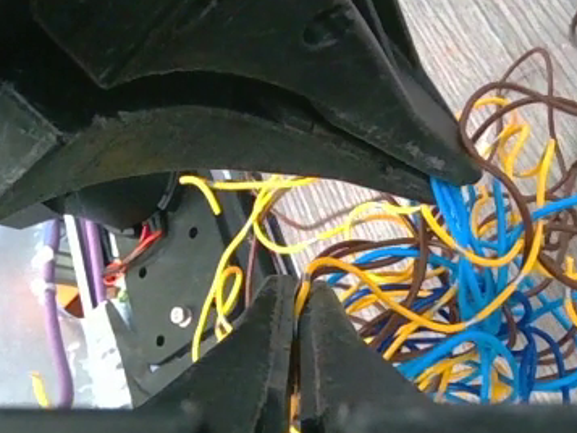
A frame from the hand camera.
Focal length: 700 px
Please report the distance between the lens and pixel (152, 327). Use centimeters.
36.5 cm
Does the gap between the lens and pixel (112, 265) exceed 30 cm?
yes
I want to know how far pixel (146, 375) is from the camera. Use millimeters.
362 mm
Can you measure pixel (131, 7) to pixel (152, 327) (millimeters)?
310 mm
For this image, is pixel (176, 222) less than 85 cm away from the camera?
yes
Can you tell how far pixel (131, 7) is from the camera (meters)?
0.070 m
